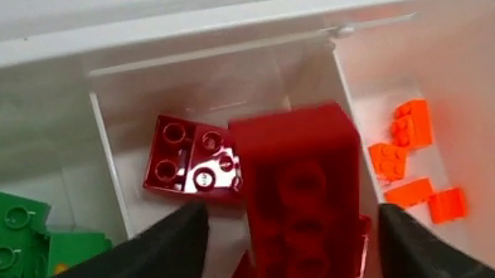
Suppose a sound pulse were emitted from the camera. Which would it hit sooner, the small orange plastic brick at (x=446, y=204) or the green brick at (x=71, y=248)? The green brick
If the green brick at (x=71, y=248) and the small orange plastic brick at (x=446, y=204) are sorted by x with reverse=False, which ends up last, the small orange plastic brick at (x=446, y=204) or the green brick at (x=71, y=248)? The small orange plastic brick
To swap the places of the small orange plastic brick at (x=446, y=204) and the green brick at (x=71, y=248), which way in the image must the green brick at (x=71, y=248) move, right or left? Right
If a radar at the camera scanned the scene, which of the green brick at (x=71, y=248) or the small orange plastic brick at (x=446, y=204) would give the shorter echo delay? The green brick
